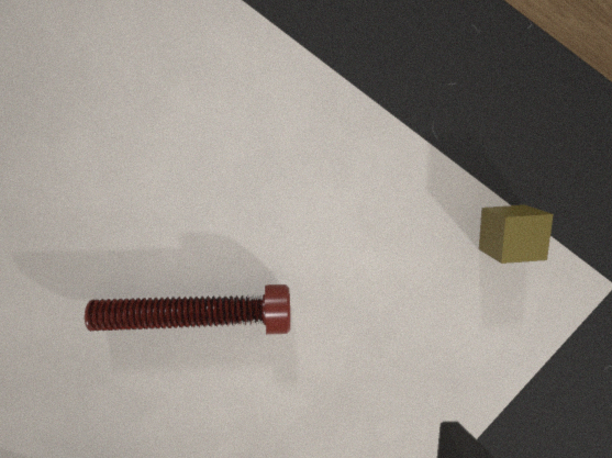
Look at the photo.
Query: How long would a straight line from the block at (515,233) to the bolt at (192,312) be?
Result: approximately 158 mm
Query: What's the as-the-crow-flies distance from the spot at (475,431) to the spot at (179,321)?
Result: approximately 191 mm
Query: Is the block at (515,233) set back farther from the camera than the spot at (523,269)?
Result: nope
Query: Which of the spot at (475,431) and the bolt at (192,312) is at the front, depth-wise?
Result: the bolt at (192,312)
